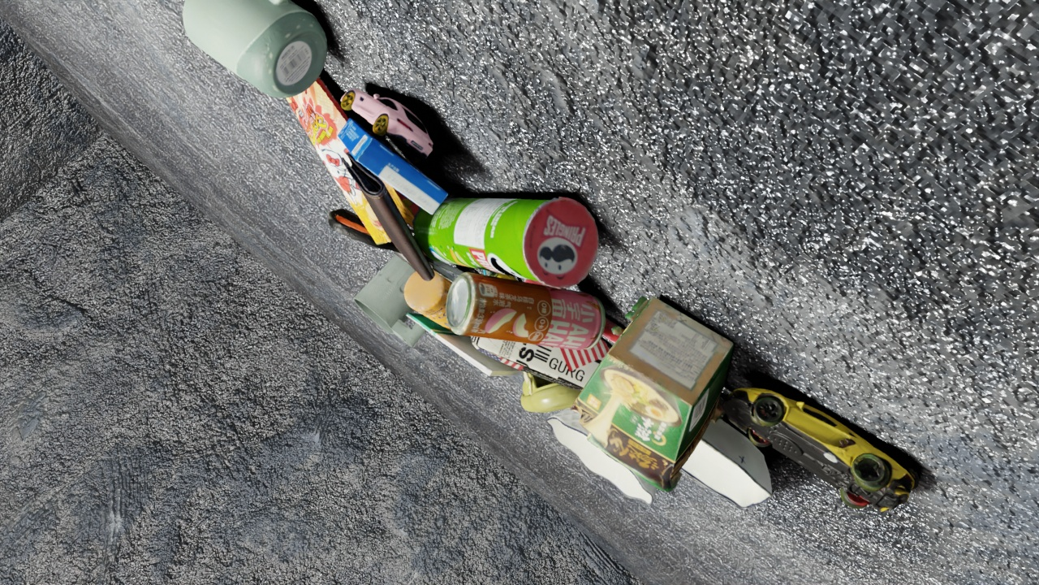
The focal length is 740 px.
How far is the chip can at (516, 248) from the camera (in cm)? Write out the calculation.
Edges: (416, 237), (597, 237)
Actual size across the view ~ 16.8 cm
Size in the image = 597 - 416 = 181 px
Depth = focal length * actual size / size in the image = 740 * 16.8 / 181 = 68.7 cm
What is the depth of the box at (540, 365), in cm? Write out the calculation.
Edges: (472, 344), (609, 347)
Actual size across the view ~ 15.7 cm
Size in the image = sqrt((609 - 472)**2 + (347 - 344)**2) = 137 px
Depth = focal length * actual size / size in the image = 740 * 15.7 / 137 = 84.8 cm
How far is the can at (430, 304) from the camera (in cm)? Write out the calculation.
Edges: (436, 271), (436, 323)
Actual size across the view ~ 7.1 cm
Size in the image = 323 - 271 = 52 px
Depth = focal length * actual size / size in the image = 740 * 7.1 / 52 = 101.0 cm
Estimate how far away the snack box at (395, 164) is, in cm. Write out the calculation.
Edges: (340, 130), (440, 205)
Actual size across the view ~ 11.9 cm
Size in the image = sqrt((440 - 340)**2 + (205 - 130)**2) = 125 px
Depth = focal length * actual size / size in the image = 740 * 11.9 / 125 = 70.4 cm
